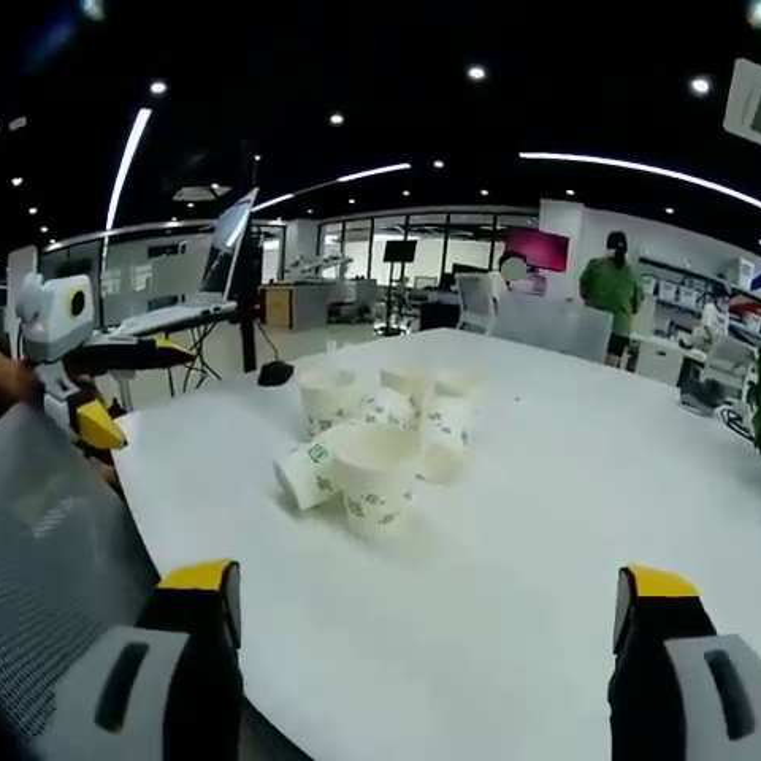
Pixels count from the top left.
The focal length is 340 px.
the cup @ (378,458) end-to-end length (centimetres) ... 10
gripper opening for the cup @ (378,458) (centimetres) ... 6
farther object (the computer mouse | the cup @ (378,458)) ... computer mouse
